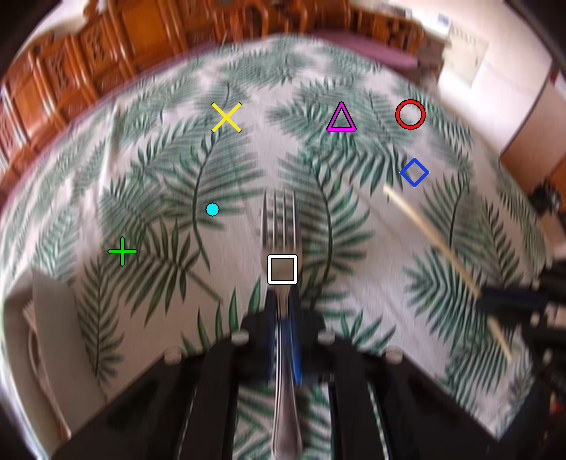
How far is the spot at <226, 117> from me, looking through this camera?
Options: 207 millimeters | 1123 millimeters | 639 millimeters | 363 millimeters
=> 207 millimeters
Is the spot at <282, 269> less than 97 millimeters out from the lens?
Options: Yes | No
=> No
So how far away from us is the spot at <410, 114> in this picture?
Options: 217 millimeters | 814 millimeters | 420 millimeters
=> 217 millimeters
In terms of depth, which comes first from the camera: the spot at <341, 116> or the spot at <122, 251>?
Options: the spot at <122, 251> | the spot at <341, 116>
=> the spot at <122, 251>
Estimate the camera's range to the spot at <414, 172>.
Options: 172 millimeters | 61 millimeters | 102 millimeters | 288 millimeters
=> 172 millimeters
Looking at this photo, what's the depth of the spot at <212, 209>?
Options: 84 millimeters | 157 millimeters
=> 157 millimeters
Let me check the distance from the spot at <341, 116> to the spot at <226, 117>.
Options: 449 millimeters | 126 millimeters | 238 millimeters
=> 126 millimeters
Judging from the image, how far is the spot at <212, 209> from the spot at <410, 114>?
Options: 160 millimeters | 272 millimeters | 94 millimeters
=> 272 millimeters
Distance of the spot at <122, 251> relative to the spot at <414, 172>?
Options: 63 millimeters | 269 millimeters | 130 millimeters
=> 269 millimeters
